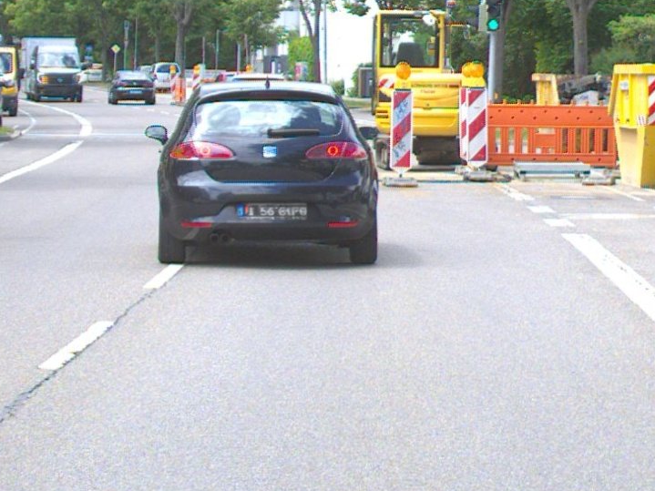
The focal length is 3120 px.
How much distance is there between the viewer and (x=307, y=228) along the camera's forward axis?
2353 cm

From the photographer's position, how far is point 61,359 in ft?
54.8

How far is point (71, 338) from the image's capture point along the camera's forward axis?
18.1 meters

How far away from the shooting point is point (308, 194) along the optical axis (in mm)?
23500

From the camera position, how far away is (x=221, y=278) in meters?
23.4

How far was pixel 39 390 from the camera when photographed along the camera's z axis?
15.1 meters
